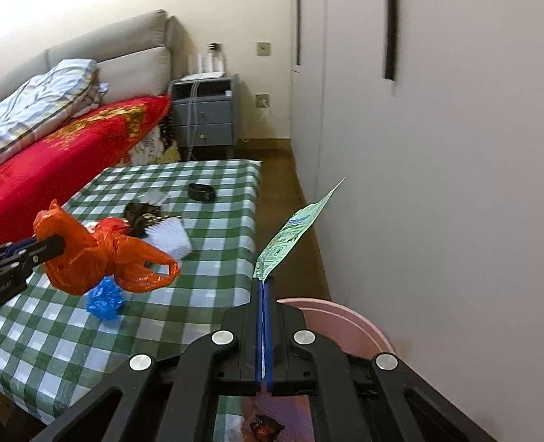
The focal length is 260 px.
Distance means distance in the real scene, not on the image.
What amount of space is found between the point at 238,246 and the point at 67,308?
0.294 metres

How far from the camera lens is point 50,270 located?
6.75 inches

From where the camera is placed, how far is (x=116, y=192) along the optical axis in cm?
58.0

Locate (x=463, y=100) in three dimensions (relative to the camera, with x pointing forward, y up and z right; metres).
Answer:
(0.167, 0.105, 0.169)

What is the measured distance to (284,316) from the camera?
9.5 centimetres

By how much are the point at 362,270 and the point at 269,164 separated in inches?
45.27

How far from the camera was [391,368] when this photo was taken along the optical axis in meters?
0.063

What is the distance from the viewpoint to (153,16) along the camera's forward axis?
3.259 ft

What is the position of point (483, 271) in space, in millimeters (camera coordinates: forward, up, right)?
(159, -40, 171)

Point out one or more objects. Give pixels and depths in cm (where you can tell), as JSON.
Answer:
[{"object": "dark wrapper", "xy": [264, 430], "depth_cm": 38.5}, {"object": "pink bin", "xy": [352, 319], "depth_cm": 34.9}, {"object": "blue scrap", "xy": [106, 297], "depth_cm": 28.6}, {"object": "flat green printed wrapper", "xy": [292, 233]}]

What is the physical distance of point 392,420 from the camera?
0.046 metres

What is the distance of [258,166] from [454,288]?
58.1 centimetres

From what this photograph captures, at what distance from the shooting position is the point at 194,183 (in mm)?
548

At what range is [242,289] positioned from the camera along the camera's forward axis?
0.344 m

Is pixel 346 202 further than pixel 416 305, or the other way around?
pixel 346 202

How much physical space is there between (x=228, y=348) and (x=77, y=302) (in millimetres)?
363

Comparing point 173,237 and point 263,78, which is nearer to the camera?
point 173,237

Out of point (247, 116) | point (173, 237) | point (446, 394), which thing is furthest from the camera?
point (247, 116)
